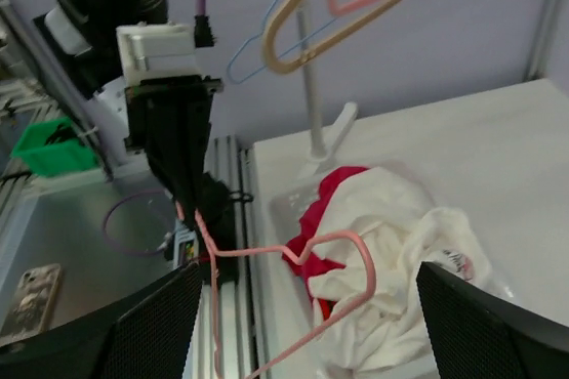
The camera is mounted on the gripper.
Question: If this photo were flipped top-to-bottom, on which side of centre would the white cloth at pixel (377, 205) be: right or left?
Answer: right

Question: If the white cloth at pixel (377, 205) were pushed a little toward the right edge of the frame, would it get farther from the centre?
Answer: yes

